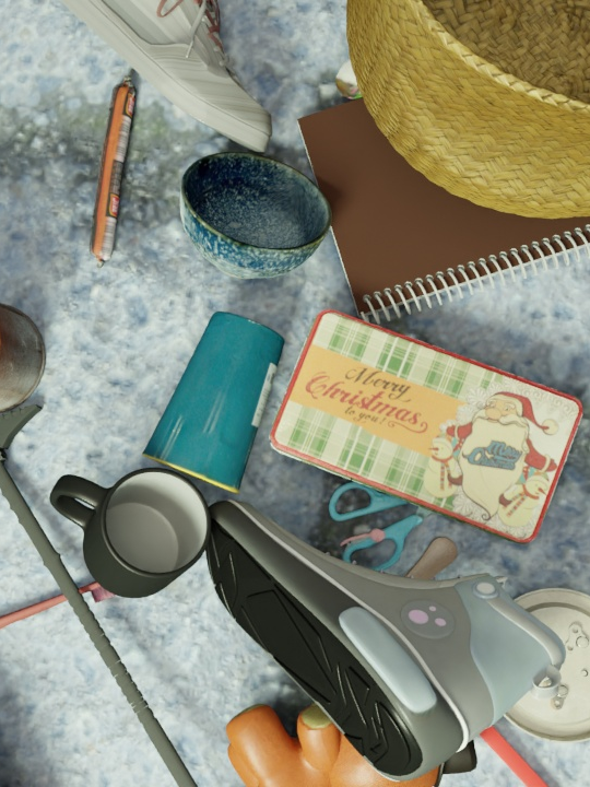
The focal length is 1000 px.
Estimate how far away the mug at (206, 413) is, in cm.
74.9
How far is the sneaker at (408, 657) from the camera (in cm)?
69.9
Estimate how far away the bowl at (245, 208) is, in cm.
75.2
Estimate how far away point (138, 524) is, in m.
0.689
